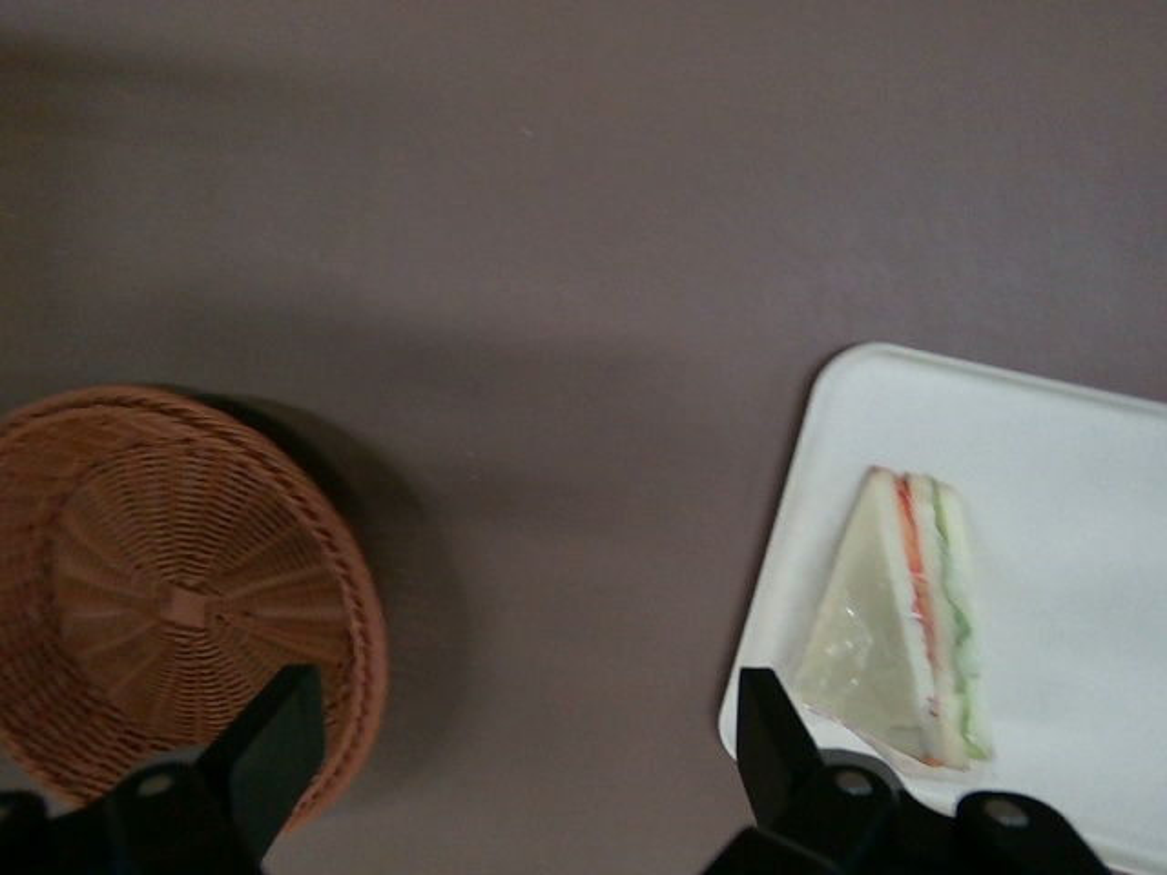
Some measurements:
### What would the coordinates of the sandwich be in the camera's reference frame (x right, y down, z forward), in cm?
(16.8, 9.1, 37.5)

